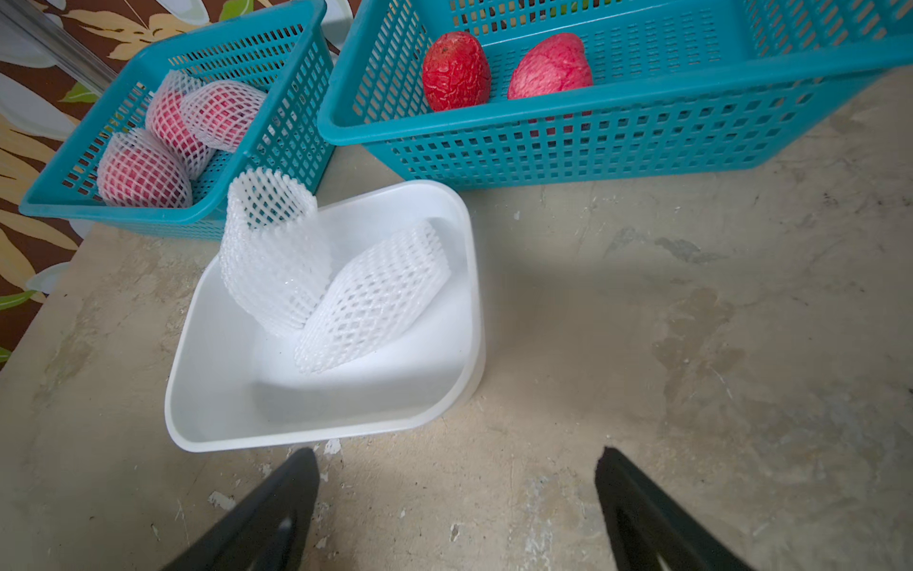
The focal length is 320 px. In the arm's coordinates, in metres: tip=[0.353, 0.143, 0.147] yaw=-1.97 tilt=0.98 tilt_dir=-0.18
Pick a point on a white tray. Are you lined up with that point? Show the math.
White tray: at (239, 395)
Going straight down, the gripper lands at: (519, 466)
Gap right in the picture ≈ -0.237 m
Gap up in the picture ≈ 0.048 m
Picture right, in the arm's axes = (cos(yaw), sin(yaw)) = (cos(-1.97), sin(-1.97)) = (-0.389, -0.921)
Picture up, in the arm's axes = (-sin(yaw), cos(yaw)) = (0.921, -0.389)
Move = gap right * picture right + gap up * picture up = -0.237 * (-0.389, -0.921) + 0.048 * (0.921, -0.389) = (0.136, 0.200) m
New position = tip + move = (0.353, 0.143) + (0.136, 0.200) = (0.489, 0.343) m
Distance to move = sqrt(0.136^2 + 0.200^2) = 0.242 m
Lined up (within 0.02 m)? 0.242 >= 0.02, so no
